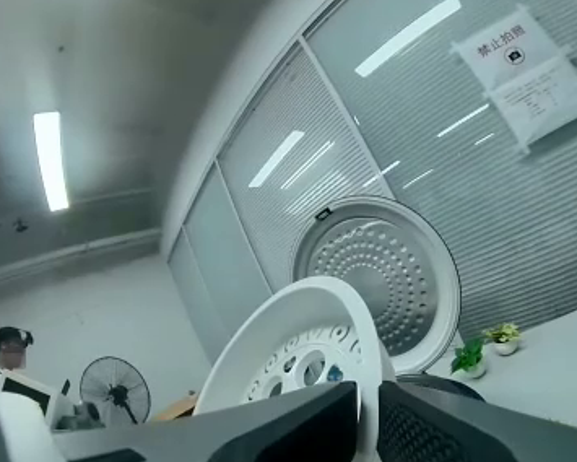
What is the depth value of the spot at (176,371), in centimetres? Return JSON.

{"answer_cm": 284.9}

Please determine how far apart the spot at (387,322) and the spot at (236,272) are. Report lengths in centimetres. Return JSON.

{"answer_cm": 180.1}

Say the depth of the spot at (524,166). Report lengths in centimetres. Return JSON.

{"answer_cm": 56.3}

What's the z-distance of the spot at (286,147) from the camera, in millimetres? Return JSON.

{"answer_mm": 1374}

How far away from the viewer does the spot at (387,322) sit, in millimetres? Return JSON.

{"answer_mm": 301}

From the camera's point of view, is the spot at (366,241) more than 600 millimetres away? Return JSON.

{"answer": false}

